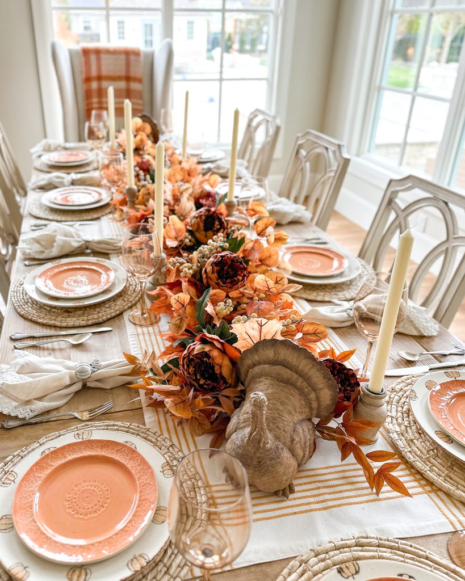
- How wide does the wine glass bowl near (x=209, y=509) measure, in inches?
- I'd say 4 inches.
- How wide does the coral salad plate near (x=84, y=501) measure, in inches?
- I'd say 9 inches.
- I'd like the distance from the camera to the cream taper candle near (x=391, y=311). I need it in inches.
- The cream taper candle near (x=391, y=311) sits about 47 inches away.
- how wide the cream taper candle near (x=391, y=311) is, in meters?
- Maybe 0.02 meters.
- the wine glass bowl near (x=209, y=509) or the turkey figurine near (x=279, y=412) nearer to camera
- Closer: the wine glass bowl
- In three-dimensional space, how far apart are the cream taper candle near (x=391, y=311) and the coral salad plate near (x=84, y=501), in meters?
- ~0.54 meters
